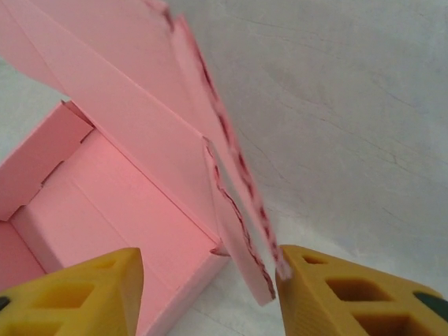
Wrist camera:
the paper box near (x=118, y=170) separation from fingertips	15.8cm
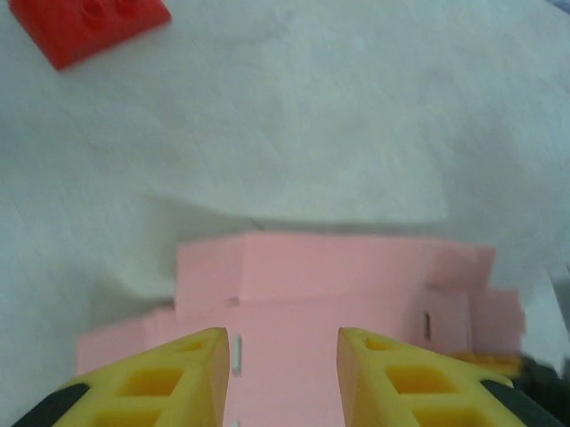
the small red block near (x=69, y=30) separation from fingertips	15.7cm
